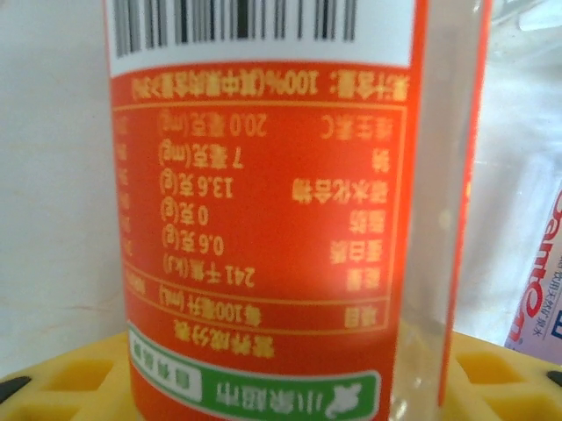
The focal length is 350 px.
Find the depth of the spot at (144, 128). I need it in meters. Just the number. 0.049
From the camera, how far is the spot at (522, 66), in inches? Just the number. 4.2
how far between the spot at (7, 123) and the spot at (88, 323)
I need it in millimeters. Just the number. 53
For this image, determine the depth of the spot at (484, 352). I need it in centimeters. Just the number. 7.0
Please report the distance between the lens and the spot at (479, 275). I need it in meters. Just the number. 0.110
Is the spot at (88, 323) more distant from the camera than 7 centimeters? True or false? true
